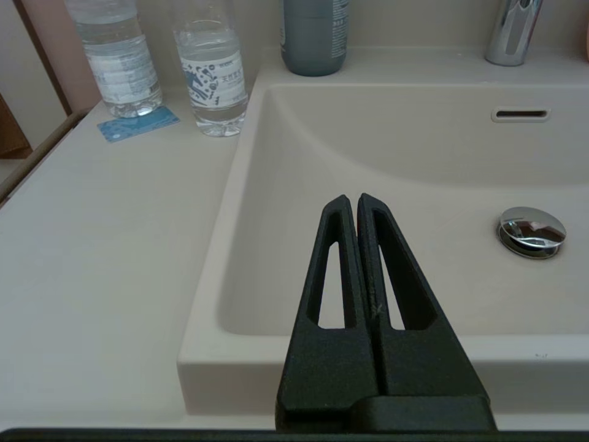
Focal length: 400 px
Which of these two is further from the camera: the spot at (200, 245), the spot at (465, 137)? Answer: the spot at (465, 137)
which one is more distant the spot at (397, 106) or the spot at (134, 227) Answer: the spot at (397, 106)
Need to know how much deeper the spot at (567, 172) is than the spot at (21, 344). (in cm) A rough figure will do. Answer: approx. 17 centimetres
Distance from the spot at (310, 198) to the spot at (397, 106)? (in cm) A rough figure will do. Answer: approx. 14 centimetres
